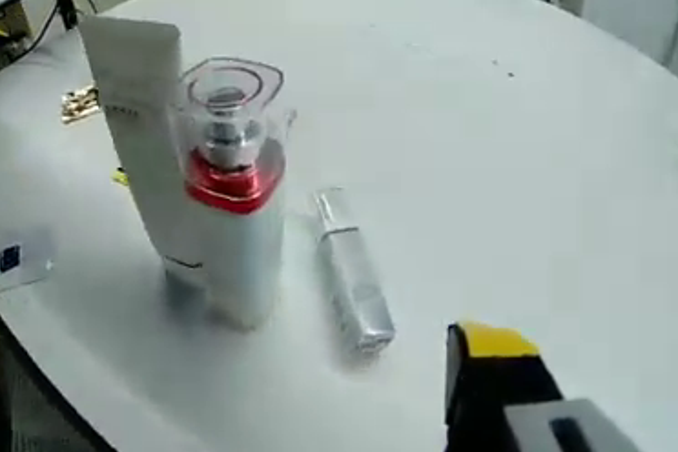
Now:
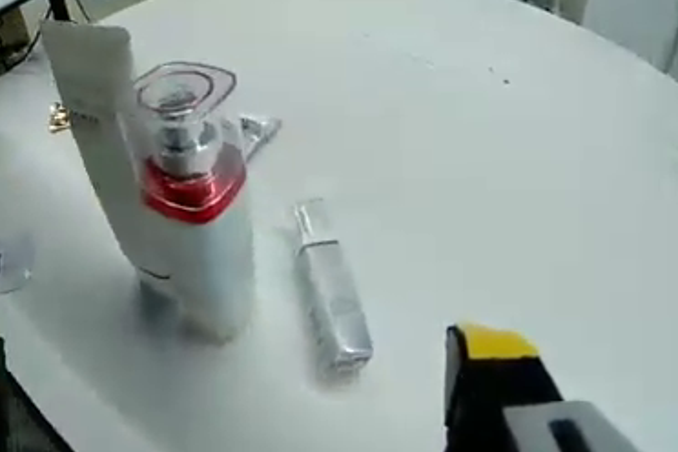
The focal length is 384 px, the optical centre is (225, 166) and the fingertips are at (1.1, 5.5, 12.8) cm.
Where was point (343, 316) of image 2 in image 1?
[365, 301]
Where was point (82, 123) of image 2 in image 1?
[119, 115]
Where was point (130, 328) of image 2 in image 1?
[156, 317]
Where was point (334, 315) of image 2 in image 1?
[357, 300]
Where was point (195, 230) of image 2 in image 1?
[238, 220]
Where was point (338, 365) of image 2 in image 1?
[361, 347]
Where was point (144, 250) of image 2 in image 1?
[177, 240]
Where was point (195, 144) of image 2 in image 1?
[241, 139]
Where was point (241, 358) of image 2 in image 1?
[265, 344]
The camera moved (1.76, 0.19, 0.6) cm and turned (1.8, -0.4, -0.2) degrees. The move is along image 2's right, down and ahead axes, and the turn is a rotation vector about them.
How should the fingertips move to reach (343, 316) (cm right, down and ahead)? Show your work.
Same point in image 1: (365, 301)
Lens distortion: too large to triangulate
Depth by eye ≈ 19.6 cm
Right of the camera ≈ 6.6 cm
Down from the camera ≈ 8.4 cm
Offset = (right, down, depth) − fingertips = (6.6, 8.4, 19.6) − (1.1, 5.5, 12.8) = (5.5, 2.9, 6.8) cm
Between the fingers? no
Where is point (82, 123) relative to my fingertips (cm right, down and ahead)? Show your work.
Same point in image 1: (119, 115)
Lens distortion: too large to triangulate
Depth by eye ≈ 16.8 cm
Right of the camera ≈ -6.6 cm
Down from the camera ≈ -2.0 cm
Offset = (right, down, depth) − fingertips = (-6.6, -2.0, 16.8) − (1.1, 5.5, 12.8) = (-7.7, -7.5, 4.0) cm
Between the fingers? no
